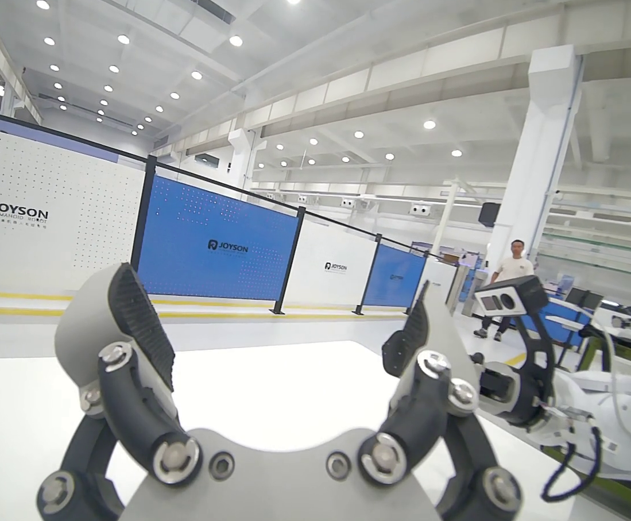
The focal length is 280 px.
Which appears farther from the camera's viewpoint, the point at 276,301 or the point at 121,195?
the point at 276,301

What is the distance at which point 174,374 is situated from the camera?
1.510 ft

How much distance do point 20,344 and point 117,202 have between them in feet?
3.40

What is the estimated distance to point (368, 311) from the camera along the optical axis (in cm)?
419.5

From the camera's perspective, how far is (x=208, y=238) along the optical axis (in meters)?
2.27

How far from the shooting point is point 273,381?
539mm

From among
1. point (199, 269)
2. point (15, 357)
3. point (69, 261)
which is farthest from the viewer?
point (199, 269)

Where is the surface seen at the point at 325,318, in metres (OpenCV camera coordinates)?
(0.112, 0.677, 3.205)

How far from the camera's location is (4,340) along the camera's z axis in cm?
115.6

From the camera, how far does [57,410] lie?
303mm

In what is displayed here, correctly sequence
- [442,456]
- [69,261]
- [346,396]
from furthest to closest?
[69,261]
[346,396]
[442,456]

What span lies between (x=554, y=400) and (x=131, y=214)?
227.8 centimetres

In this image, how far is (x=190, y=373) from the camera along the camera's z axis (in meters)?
0.48

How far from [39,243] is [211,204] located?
1.19m

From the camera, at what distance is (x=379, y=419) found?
0.52m

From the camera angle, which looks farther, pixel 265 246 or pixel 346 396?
pixel 265 246

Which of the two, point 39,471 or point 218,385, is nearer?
point 39,471

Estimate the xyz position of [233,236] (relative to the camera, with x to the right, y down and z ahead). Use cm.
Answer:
(-73.7, -21.2, 242.5)

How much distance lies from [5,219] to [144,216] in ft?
2.63

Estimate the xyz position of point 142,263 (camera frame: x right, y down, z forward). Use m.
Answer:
(-1.316, 0.019, 1.968)

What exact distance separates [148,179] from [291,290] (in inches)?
69.44

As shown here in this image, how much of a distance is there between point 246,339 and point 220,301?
24.99 inches

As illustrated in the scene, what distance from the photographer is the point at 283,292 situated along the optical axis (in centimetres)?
297.6
